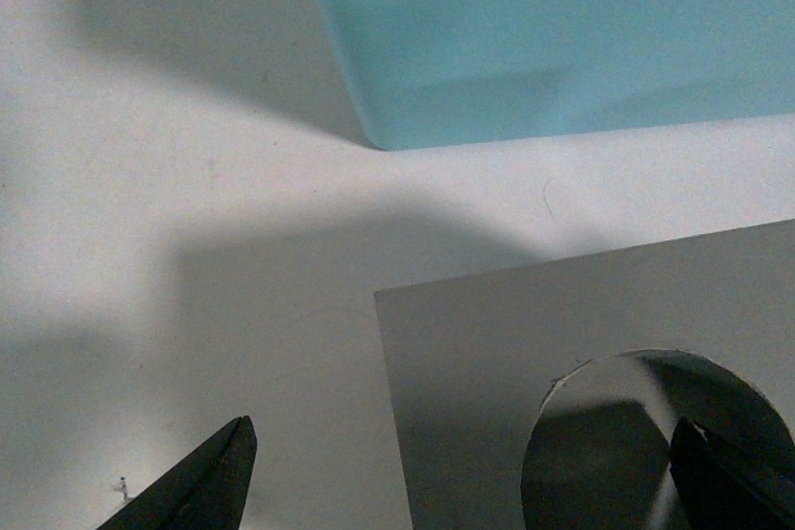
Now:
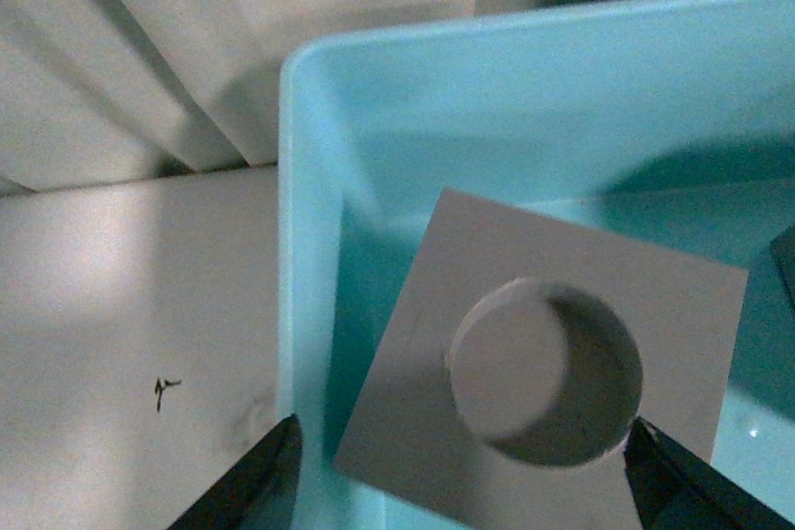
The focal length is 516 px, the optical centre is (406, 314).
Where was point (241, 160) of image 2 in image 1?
out of view
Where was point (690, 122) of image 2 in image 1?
out of view
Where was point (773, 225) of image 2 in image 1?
out of view
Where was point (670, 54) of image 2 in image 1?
out of view
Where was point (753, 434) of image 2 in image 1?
out of view
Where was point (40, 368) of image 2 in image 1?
out of view
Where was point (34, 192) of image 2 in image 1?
out of view
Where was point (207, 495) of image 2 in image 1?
on the gripper
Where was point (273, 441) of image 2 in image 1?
on the gripper
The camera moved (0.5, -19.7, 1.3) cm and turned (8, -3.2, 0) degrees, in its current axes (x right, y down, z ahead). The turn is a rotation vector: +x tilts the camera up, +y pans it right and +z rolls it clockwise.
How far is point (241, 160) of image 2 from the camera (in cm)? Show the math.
Match in image 1: out of view, so can't triangulate
Depth ≈ 26.0 cm
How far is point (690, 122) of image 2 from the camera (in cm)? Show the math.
Match in image 1: out of view, so can't triangulate
Depth ≈ 19.3 cm
